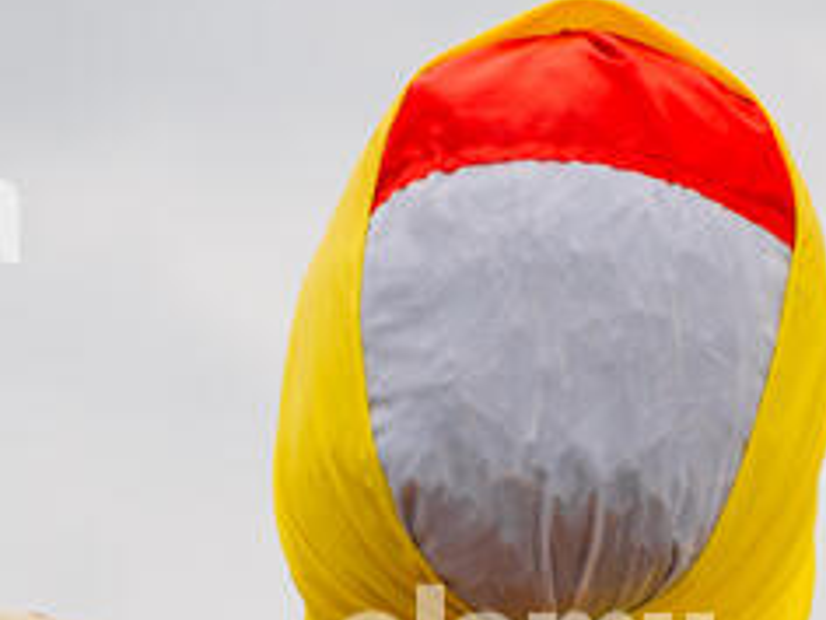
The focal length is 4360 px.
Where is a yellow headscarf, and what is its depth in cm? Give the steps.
Location: (747, 530)
Edge pixels: (285, 376), (810, 509)
Span in the image = √((810 - 285)² + (509 - 376)²) = 542 px
Real span ≈ 36.4 cm
Distance = focal length × real span / span in the image = 4360 × 36.4 / 542 = 292.8 cm
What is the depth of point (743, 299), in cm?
291.0
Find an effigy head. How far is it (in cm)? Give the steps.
Location: (565, 352)
Edge pixels: (565, 1), (572, 611)
Span in the image = √((572 - 565)² + (611 - 1)²) = 610 px
Real span ≈ 40.4 cm
Distance = focal length × real span / span in the image = 4360 × 40.4 / 610 = 288.8 cm
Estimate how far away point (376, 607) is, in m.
2.920
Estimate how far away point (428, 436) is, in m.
2.841
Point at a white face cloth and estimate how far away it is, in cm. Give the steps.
Location: (565, 376)
Edge pixels: (551, 611), (575, 162)
Span in the image = √((575 - 551)² + (611 - 162)²) = 450 px
Real span ≈ 29.5 cm
Distance = focal length × real span / span in the image = 4360 × 29.5 / 450 = 285.8 cm
